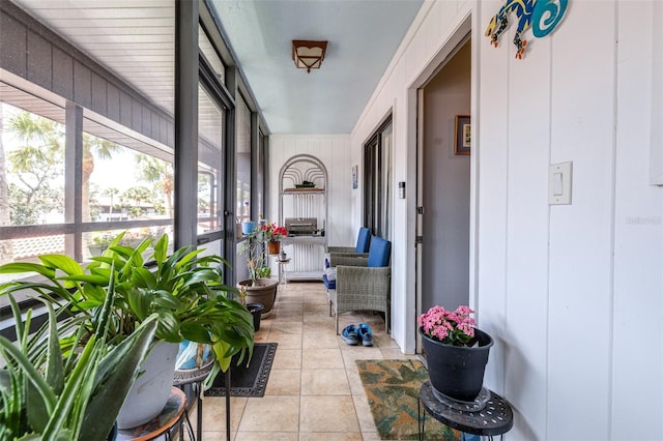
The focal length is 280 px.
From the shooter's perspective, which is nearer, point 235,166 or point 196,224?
point 196,224

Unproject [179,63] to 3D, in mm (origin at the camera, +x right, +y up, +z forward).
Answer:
(-851, 880, 1591)

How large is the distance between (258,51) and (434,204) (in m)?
1.93

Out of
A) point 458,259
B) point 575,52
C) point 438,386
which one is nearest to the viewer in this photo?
point 575,52

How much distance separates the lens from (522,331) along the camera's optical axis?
1.10 metres

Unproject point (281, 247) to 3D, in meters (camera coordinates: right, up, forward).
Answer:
(-0.72, -0.39, 4.05)

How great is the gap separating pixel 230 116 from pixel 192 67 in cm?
97

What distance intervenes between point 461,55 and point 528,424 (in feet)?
8.21

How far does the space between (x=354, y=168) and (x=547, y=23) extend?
145 inches

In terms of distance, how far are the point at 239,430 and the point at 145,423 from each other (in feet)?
3.17

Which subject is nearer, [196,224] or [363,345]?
[196,224]

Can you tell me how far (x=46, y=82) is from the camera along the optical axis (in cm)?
88

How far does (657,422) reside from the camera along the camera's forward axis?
68 centimetres

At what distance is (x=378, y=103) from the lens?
3.15 meters

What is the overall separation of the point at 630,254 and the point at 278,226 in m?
4.28

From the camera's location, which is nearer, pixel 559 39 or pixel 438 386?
pixel 559 39

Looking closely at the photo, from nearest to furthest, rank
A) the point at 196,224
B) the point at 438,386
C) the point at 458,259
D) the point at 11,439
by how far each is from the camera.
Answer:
the point at 11,439
the point at 438,386
the point at 196,224
the point at 458,259

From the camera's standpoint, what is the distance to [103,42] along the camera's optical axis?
3.75 ft

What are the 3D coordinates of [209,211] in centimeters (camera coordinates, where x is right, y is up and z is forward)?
(-96, 7, 224)

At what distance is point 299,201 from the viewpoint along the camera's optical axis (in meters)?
4.90

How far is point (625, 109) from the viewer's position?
0.74 meters

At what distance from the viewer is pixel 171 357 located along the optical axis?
2.60 feet

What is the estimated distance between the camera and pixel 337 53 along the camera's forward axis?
7.80ft
